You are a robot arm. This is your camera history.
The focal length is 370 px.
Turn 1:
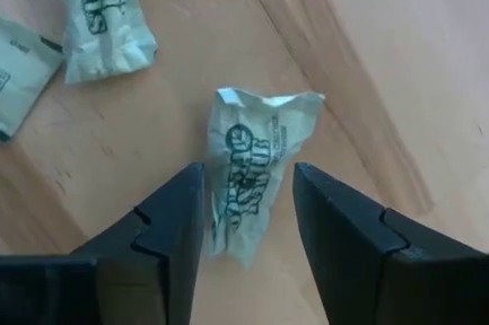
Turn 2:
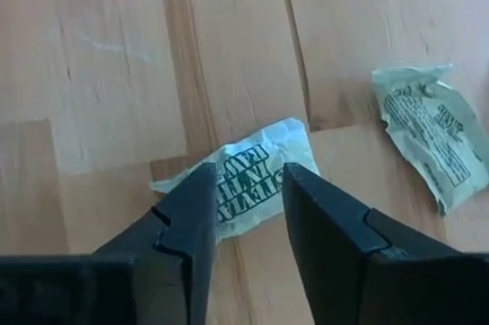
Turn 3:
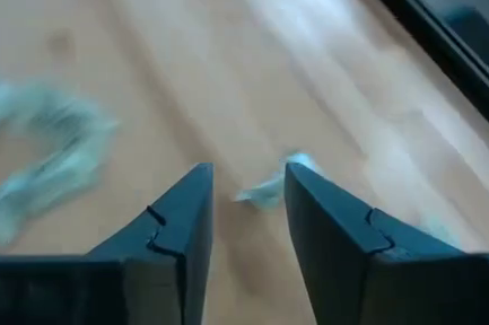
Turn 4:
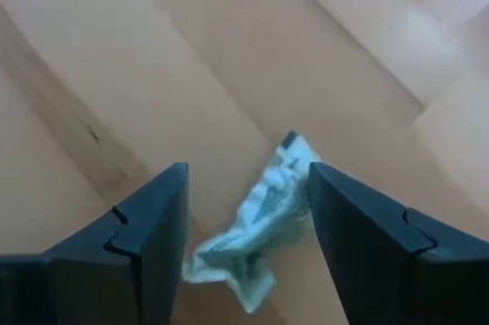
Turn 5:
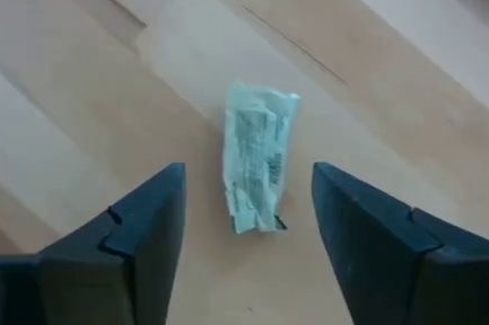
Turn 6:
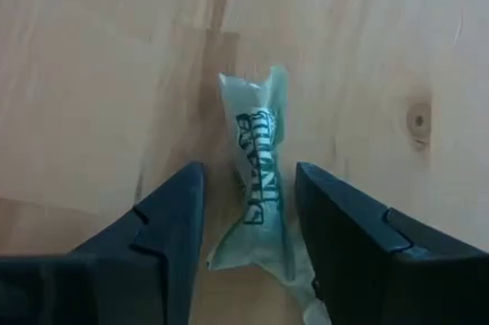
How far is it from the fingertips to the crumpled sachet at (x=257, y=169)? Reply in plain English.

Approximately 18 mm.

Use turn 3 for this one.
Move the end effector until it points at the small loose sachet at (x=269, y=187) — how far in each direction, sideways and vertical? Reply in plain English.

15 mm to the right and 54 mm down to line up with the small loose sachet at (x=269, y=187).

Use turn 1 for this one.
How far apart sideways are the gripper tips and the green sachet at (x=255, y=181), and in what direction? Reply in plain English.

Approximately 1 mm to the left.

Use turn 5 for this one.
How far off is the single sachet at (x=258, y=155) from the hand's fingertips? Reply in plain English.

My estimate: 41 mm.

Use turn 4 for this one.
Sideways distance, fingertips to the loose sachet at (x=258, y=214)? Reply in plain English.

1 mm to the left, approximately.

